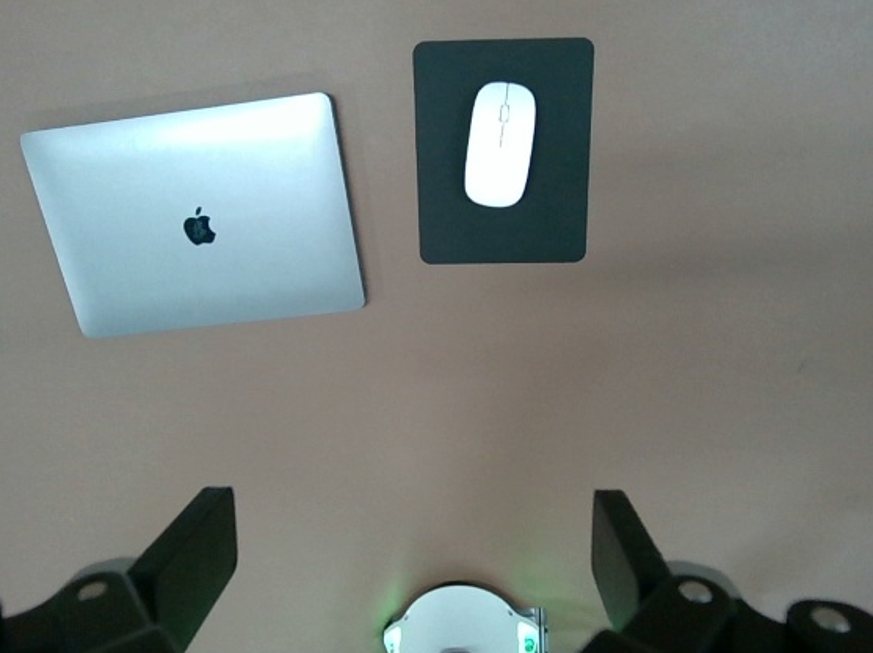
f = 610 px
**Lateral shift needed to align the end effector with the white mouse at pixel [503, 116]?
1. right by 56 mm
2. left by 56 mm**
1. right by 56 mm

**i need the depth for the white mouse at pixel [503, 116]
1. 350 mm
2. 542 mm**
2. 542 mm

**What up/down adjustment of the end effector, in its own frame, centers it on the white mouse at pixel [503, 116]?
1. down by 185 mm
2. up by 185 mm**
2. up by 185 mm

